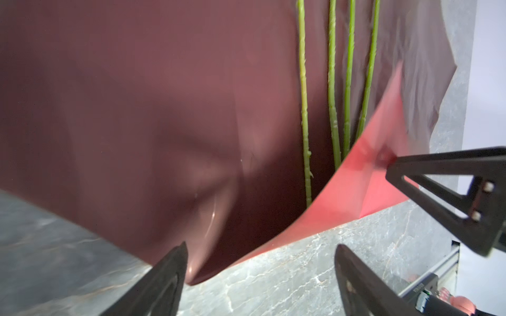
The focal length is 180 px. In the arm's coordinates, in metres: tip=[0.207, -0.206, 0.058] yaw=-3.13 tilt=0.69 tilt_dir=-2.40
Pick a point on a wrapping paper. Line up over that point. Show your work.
Wrapping paper: pixel (151, 134)
Spot straight below the gripper: (223, 228)
Error right in the picture ≈ -0.045 m
Error up in the picture ≈ 0.062 m
Picture right, in the arm's axes = (cos(yaw), sin(yaw)) = (cos(-3.13), sin(-3.13)) = (-1.000, -0.012)
Picture up, in the arm's axes = (-sin(yaw), cos(yaw)) = (0.012, -1.000)
Move = error right * picture right + error up * picture up = -0.045 * (-1.000, -0.012) + 0.062 * (0.012, -1.000) = (0.046, -0.061) m
New position = tip + move = (0.207, -0.206) + (0.046, -0.061) = (0.253, -0.267) m
Length of the move = sqrt(0.046^2 + (-0.061)^2) = 0.076 m
Lined up already (within 0.02 m)? 0.076 >= 0.02, so no
